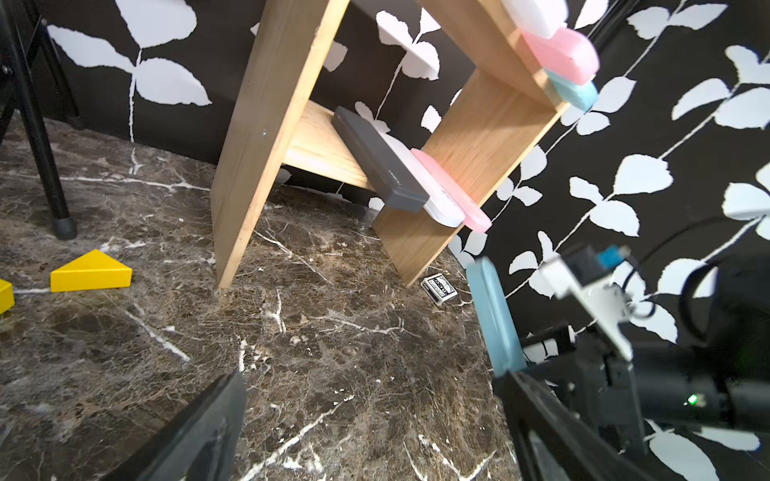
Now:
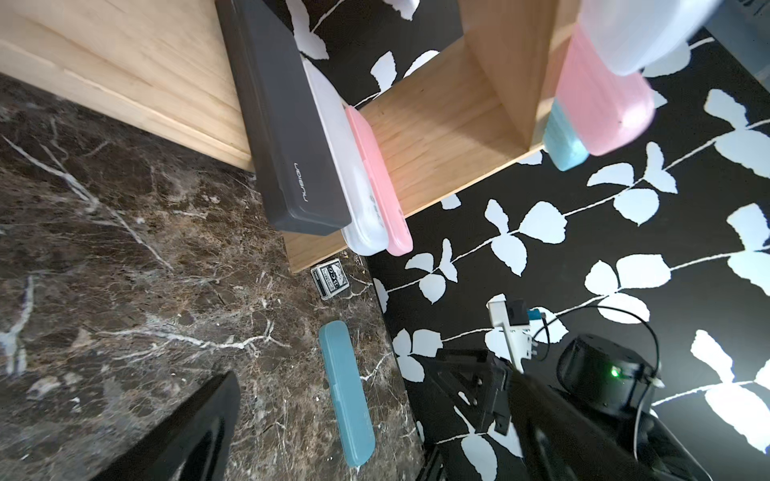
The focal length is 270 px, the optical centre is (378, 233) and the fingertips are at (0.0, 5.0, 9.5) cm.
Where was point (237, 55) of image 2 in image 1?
[347, 137]
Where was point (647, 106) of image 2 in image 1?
[583, 41]
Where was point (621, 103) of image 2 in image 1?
[565, 48]
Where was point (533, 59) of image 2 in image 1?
[511, 56]
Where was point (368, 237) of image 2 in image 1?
[446, 210]
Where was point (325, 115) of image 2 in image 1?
[399, 154]
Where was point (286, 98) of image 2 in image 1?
[375, 146]
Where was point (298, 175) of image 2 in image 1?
[392, 175]
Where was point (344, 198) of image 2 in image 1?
[421, 186]
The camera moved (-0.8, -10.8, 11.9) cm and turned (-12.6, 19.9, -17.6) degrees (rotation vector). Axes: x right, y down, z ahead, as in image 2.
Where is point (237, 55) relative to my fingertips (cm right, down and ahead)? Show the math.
In image 1: (347, 137)
Lens distortion: small
Without the rotation = (347, 137) rotated by (12.6, -19.9, 17.6) degrees = (284, 28)
Disparity in x = 284 - 237 = 47 px
Pixels from centre = 284 - 378 = -94 px
Depth = (focal length · move right - pixels from centre · move ahead) / disparity = (270 · (-0.8) - (-94) · 11.9) / 47 = (-216 - (-1118.6)) / 47 = 902.6 / 47 = 19.2 cm
Right of the camera ≈ -10.0 cm
Down from the camera ≈ -11.9 cm
From the fingertips = (right, down, depth) - fingertips = (-10.0, -11.9, 19.2) - (0.0, 5.0, 9.5) = (-10.0, -16.9, 9.7) cm
Is that point where the fingertips would close? no
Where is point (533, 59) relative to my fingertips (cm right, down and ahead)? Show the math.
In image 1: (511, 56)
Lens distortion: small, but non-square pixels can throw off triangulation
Depth ≈ 21.5 cm
Right of the camera ≈ 12.4 cm
Down from the camera ≈ -13.0 cm
From the fingertips = (right, down, depth) - fingertips = (12.4, -13.0, 21.5) - (0.0, 5.0, 9.5) = (12.4, -18.0, 12.0) cm
Is that point where the fingertips would close? no
